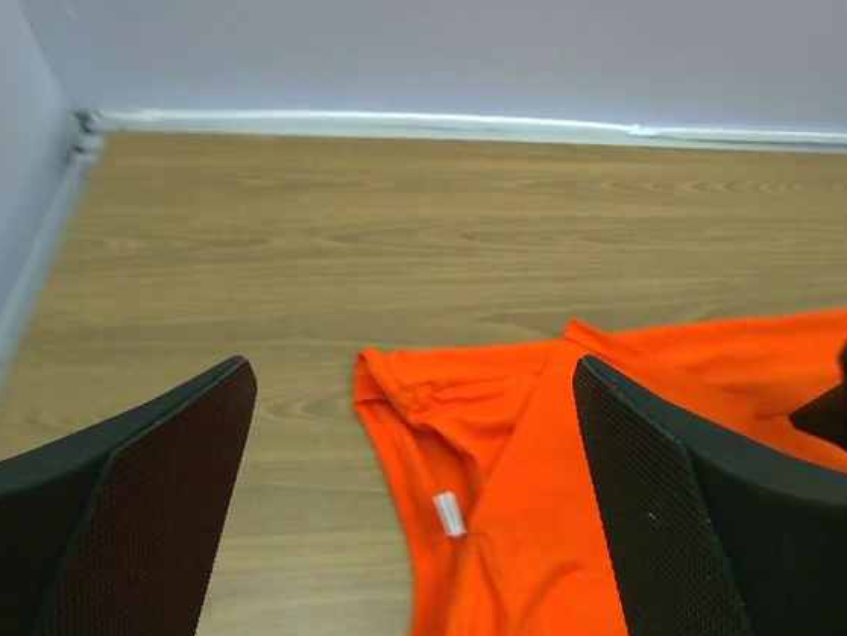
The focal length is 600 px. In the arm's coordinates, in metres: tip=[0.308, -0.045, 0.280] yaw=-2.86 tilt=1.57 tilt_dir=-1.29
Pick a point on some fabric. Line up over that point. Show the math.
Fabric: at (469, 422)
Spot straight below the gripper: (397, 604)
Gap right in the image: about 0.046 m
Gap up in the image: about 0.116 m
Image right, in the arm's axes = (cos(yaw), sin(yaw)) = (cos(-2.86), sin(-2.86)) = (-0.961, -0.278)
Image up, in the arm's axes = (-sin(yaw), cos(yaw)) = (0.278, -0.961)
Move = gap right * image right + gap up * image up = 0.046 * (-0.961, -0.278) + 0.116 * (0.278, -0.961) = (-0.012, -0.124) m
Goal = tip + move = (0.308, -0.045) + (-0.012, -0.124) = (0.296, -0.169) m
Length of the move = sqrt((-0.012)^2 + (-0.124)^2) = 0.125 m
Lined up to begin with (within 0.02 m)? 0.125 >= 0.02, so no
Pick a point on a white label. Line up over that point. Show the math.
White label: at (447, 503)
Spot straight below the gripper: (397, 604)
Gap right in the image: about 0.029 m
Gap up in the image: about 0.058 m
Image right, in the arm's axes = (cos(yaw), sin(yaw)) = (cos(-2.86), sin(-2.86)) = (-0.961, -0.278)
Image up, in the arm's axes = (-sin(yaw), cos(yaw)) = (0.278, -0.961)
Move = gap right * image right + gap up * image up = 0.029 * (-0.961, -0.278) + 0.058 * (0.278, -0.961) = (-0.012, -0.064) m
Goal = tip + move = (0.308, -0.045) + (-0.012, -0.064) = (0.296, -0.109) m
Length of the move = sqrt((-0.012)^2 + (-0.064)^2) = 0.065 m
Lined up to begin with (within 0.02 m)? 0.065 >= 0.02, so no
